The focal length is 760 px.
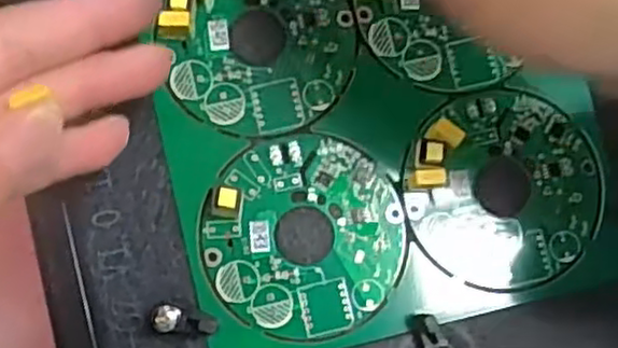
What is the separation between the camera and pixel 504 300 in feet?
0.821

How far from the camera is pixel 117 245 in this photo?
0.245 metres

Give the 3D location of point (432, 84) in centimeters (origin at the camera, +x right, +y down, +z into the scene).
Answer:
(4.2, -3.0, 26.1)

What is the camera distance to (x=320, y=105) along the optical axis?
0.257 meters

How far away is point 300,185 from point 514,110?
7.8 cm

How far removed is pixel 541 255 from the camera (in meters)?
0.254

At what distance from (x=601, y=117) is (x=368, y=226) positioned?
9.0cm

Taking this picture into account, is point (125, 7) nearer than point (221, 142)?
Yes

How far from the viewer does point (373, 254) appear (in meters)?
0.250

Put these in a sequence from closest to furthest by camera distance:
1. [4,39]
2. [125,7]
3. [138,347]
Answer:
[4,39]
[125,7]
[138,347]

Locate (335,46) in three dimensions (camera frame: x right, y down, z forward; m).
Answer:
(0.009, -0.043, 0.261)

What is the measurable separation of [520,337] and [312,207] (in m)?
0.081

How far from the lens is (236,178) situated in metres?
0.251

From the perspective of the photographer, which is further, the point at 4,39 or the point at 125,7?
the point at 125,7

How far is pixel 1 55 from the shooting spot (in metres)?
0.195

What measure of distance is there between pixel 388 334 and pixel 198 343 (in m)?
0.062

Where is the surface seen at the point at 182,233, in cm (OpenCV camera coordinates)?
(-4.1, 1.9, 24.7)

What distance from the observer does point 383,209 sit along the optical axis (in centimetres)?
25.3

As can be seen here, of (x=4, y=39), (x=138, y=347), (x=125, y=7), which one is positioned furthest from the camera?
(x=138, y=347)

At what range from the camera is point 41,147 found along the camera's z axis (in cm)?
19.9

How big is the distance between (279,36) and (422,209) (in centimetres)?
7.6

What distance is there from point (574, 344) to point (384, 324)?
0.207 feet
